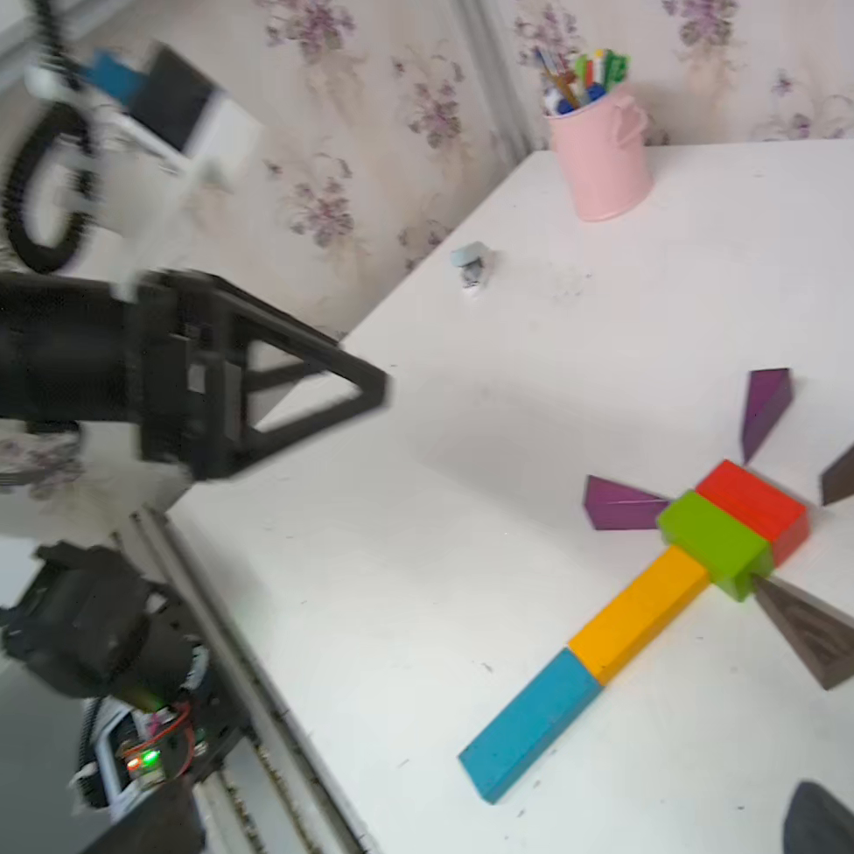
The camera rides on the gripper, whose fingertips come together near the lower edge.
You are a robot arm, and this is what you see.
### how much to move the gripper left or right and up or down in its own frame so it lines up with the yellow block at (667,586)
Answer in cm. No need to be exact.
Right by 11 cm and down by 13 cm

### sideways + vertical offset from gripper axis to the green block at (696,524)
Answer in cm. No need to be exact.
Right by 13 cm and down by 10 cm

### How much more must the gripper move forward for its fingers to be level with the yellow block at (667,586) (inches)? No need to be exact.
Approximately 9 in

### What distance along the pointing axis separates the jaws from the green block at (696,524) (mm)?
Approximately 250 mm

